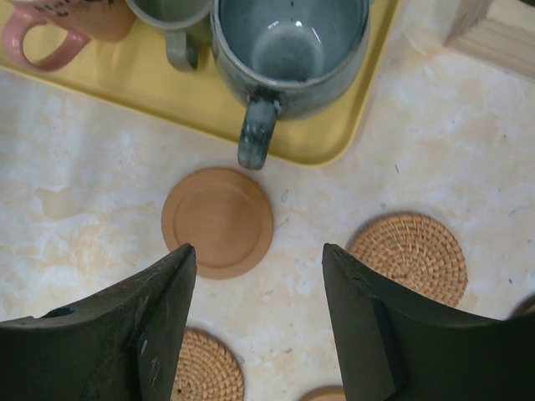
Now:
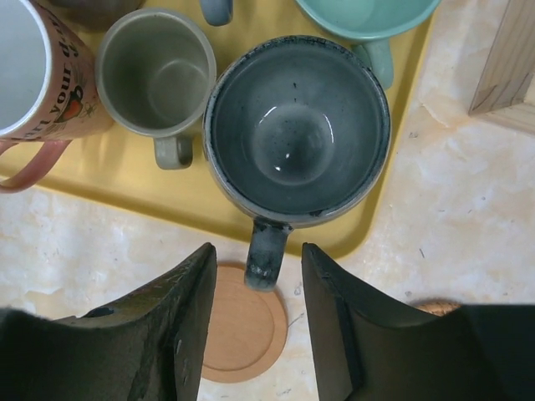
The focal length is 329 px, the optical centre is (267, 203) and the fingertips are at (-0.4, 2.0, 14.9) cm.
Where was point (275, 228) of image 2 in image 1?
[267, 101]
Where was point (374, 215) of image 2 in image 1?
[356, 127]
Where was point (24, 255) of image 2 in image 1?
[36, 154]
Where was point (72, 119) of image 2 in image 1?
[95, 2]
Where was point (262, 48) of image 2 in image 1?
out of view
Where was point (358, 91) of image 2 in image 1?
out of view
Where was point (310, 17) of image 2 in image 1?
out of view
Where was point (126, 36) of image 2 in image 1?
out of view
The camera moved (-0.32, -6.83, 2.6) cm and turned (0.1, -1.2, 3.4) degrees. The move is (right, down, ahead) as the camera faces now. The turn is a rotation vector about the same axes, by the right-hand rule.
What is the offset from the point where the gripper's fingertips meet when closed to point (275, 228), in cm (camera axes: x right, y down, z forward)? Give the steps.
Same point in image 1: (267, 101)
Lens distortion: small
Without the rotation = (267, 101) rotated by (-0.1, 1.2, -3.4) degrees = (268, 102)
Parallax in y = 102 - 228 = -126 px
Pixels from centre = 102 - 203 = -101 px
Depth = (focal length · move down - pixels from centre · move ahead) / parallax = (329 · (-6.83) - (-101) · 2.6) / (-126) = (-2247.07 - (-262.6)) / (-126) = -1984.47 / (-126) = 15.7 cm
Right of the camera = (x - centre x) · depth / focal length = (275 - 267) · 15.7 / 329 = 0.4 cm
Down from the camera = (y - centre y) · depth / focal length = (228 - 203) · 15.7 / 329 = 1.2 cm
From the fingertips = (right, down, depth) - fingertips = (0.4, 1.2, 15.7) - (-0.4, 2.0, 14.9) = (0.8, -0.8, 0.8) cm
Would closing now pinch that exact spot? maybe
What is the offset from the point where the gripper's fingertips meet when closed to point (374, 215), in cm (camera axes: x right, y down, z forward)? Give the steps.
Same point in image 1: (356, 127)
Lens distortion: small
Without the rotation = (356, 127) rotated by (-0.1, 1.2, -3.4) degrees = (359, 122)
Parallax in y = 122 - 215 = -93 px
Pixels from centre = 122 - 203 = -81 px
Depth = (focal length · move down - pixels from centre · move ahead) / parallax = (329 · (-6.83) - (-81) · 2.6) / (-93) = (-2247.07 - (-210.6)) / (-93) = -2036.47 / (-93) = 21.9 cm
Right of the camera = (x - centre x) · depth / focal length = (374 - 267) · 21.9 / 329 = 7.1 cm
Down from the camera = (y - centre y) · depth / focal length = (215 - 203) · 21.9 / 329 = 0.8 cm
From the fingertips = (right, down, depth) - fingertips = (7.1, 0.8, 21.9) - (-0.4, 2.0, 14.9) = (7.5, -1.2, 7.0) cm
Would closing now pinch that exact spot? no
